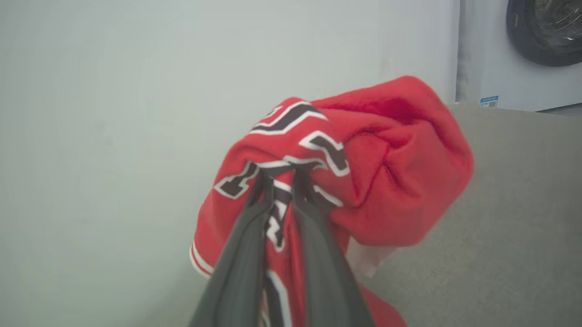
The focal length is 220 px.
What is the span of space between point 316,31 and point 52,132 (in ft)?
1.700

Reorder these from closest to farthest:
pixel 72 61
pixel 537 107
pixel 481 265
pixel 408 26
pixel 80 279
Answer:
pixel 481 265 → pixel 72 61 → pixel 80 279 → pixel 408 26 → pixel 537 107

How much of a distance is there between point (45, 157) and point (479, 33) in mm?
1244

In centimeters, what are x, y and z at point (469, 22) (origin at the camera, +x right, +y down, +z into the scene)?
(60.7, -45.7, 72.3)

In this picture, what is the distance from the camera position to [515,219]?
290 millimetres

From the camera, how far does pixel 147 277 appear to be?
1.496 ft

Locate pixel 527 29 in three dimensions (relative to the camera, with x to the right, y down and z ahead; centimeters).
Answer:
(85.2, -45.6, 74.2)

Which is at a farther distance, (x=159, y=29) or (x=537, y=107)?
(x=537, y=107)

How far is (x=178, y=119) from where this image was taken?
16.09 inches

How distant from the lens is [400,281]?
272 millimetres

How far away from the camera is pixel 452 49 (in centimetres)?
71.6

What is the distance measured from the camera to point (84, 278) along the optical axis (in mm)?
401

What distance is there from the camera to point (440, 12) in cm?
64.9

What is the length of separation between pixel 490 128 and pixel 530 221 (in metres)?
0.284

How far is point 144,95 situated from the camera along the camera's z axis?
0.376 metres

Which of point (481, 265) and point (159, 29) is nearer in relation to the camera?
point (481, 265)

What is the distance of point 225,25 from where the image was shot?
404mm

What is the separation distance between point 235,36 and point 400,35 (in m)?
0.455

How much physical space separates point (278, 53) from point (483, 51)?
848 millimetres

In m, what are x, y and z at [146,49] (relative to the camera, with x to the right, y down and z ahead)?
(-0.241, -0.178, 0.361)

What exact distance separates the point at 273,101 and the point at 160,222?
1.115 feet

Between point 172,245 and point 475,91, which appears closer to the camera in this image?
point 172,245

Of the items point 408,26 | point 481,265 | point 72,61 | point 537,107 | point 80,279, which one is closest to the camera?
point 481,265
